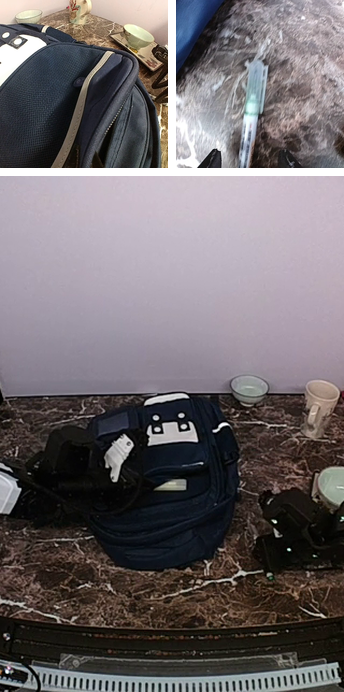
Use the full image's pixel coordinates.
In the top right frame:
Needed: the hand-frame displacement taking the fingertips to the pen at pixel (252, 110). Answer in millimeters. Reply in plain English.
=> Using the gripper's own axes, the move from the fingertips to the pen at pixel (252, 110) is 2 mm to the right, 24 mm up and 27 mm forward.
